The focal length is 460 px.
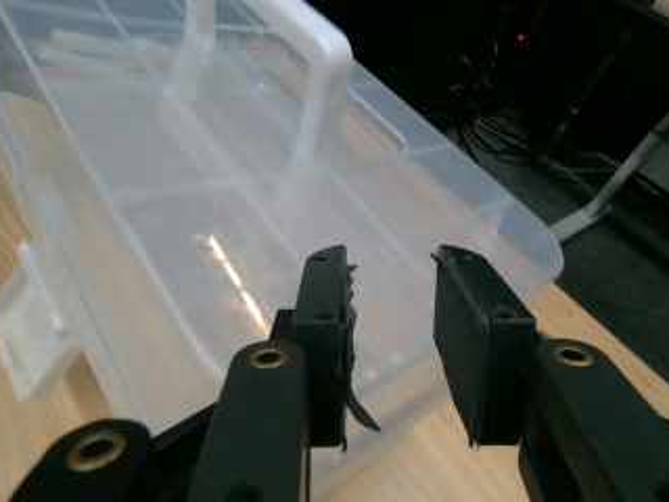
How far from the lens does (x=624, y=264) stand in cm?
150.9

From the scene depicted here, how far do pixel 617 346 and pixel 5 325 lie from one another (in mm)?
479

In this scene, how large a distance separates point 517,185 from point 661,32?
2.848 feet

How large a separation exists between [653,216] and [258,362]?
209.3 cm

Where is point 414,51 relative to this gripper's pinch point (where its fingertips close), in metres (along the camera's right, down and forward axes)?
(0.274, -0.718, 1.487)

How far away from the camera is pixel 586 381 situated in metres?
0.063

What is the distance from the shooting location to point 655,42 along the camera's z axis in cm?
85.7

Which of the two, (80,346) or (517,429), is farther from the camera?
(80,346)

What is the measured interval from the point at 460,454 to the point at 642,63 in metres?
1.807

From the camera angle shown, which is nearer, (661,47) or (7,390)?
(7,390)

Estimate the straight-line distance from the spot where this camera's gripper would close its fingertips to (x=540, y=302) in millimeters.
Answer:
372

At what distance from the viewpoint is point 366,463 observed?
301mm

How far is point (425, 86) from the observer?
1.657 m

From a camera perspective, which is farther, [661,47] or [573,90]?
[573,90]

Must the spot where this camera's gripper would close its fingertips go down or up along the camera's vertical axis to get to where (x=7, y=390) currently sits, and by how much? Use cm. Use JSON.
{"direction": "down", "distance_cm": 7.9}

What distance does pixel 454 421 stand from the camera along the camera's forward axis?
334 millimetres

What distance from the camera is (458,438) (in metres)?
0.327

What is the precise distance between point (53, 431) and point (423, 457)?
23.8 cm

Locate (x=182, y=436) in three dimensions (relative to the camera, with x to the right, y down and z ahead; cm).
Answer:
(-2.1, 2.6, 6.4)

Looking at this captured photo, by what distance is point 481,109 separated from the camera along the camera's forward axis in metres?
1.911

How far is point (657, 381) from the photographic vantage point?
395mm

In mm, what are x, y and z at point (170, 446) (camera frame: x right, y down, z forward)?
(-22, 27, 63)

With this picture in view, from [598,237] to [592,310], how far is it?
0.367 meters

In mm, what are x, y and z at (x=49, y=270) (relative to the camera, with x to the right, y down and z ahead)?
(-147, 10, 239)

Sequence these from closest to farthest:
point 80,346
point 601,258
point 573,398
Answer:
1. point 573,398
2. point 80,346
3. point 601,258

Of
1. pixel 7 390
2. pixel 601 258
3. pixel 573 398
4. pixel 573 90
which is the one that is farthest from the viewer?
pixel 573 90

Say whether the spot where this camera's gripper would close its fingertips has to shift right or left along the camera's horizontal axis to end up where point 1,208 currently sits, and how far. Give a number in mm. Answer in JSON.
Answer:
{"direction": "left", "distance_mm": 287}
